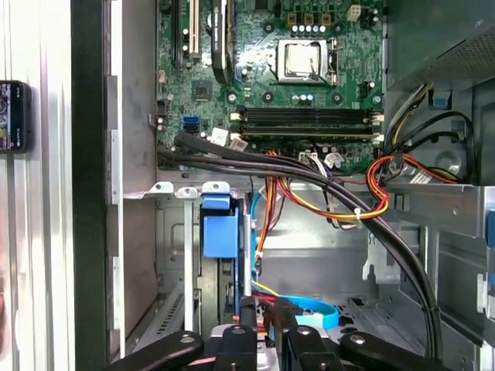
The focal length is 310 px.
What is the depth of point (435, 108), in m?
0.341
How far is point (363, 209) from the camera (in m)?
0.257
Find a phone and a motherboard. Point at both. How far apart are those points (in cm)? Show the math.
Phone: pixel (14, 92), depth: about 33.0 cm
Motherboard: pixel (260, 76), depth: about 32.9 cm
Difference in the image plane: about 26.9 cm
Depth difference = 33.0 - 32.9 = 0.1 cm
Straight-line distance = sqrt(difference in the image plane^2 + depth difference^2) = sqrt(26.9^2 + 0.1^2) = 26.9 cm
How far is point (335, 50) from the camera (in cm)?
32.6
